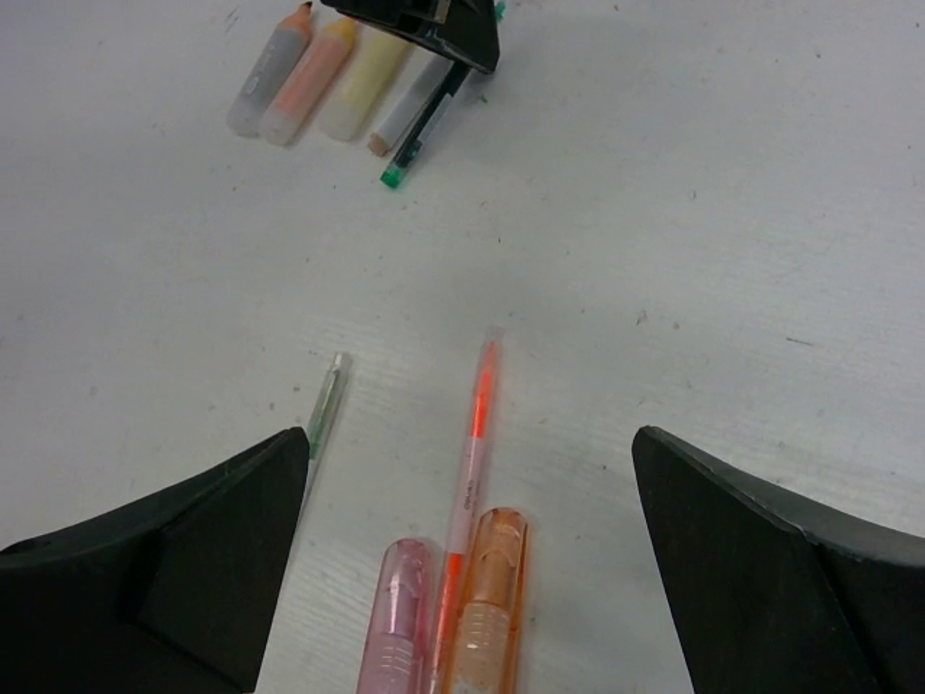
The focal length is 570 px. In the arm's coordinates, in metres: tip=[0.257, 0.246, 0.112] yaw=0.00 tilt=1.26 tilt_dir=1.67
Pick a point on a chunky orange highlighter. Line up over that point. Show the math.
Chunky orange highlighter: at (483, 661)
Going straight down, the gripper lands at: (540, 481)
Error right in the picture ≈ -0.022 m
Error up in the picture ≈ -0.067 m
Picture right, in the arm's axes = (cos(yaw), sin(yaw)) = (cos(0.00), sin(0.00)) = (1.000, 0.000)
Picture up, in the arm's axes = (-sin(yaw), cos(yaw)) = (0.000, 1.000)
Move = error right × picture right + error up × picture up = -0.022 × (1.000, 0.000) + (-0.067) × (0.000, 1.000) = (-0.022, -0.067) m
Goal = tip + move = (0.257, 0.246) + (-0.022, -0.067) = (0.235, 0.179) m
Length of the move = √((-0.022)² + (-0.067)²) = 0.071 m
Already lined up (within 0.02 m)? 0.071 ≥ 0.02, so no
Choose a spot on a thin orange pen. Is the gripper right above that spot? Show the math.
Thin orange pen: at (489, 360)
Going straight down, the gripper lands at: (540, 481)
Error right in the picture ≈ -0.020 m
Error up in the picture ≈ 0.054 m
Picture right, in the arm's axes = (cos(yaw), sin(yaw)) = (cos(0.00), sin(0.00)) = (1.000, 0.000)
Picture up, in the arm's axes = (-sin(yaw), cos(yaw)) = (0.000, 1.000)
Move = error right × picture right + error up × picture up = -0.020 × (1.000, 0.000) + 0.054 × (0.000, 1.000) = (-0.020, 0.054) m
Goal = tip + move = (0.257, 0.246) + (-0.020, 0.054) = (0.237, 0.300) m
Length of the move = √((-0.020)² + 0.054²) = 0.058 m
Lined up (within 0.02 m)? 0.058 ≥ 0.02, so no
